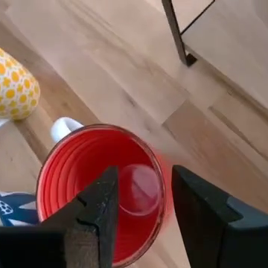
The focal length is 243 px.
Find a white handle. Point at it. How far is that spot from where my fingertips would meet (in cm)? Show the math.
Where the fingertips would meet: pixel (147, 176), depth ≈ 10.9 cm
White handle: pixel (63, 126), depth ≈ 19.1 cm
Ahead = object depth - fingertip depth = 19.1 - 10.9 = 8.2 cm
Right of the fingertips ≈ -5.8 cm
Down from the fingertips ≈ -2.5 cm
Total distance = √(ahead² + right² + down²) = √(8.2² + (-5.8)² + (-2.5)²) = 10.4 cm
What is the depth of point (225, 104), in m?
0.232
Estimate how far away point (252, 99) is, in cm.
18.7
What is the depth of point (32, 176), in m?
0.293
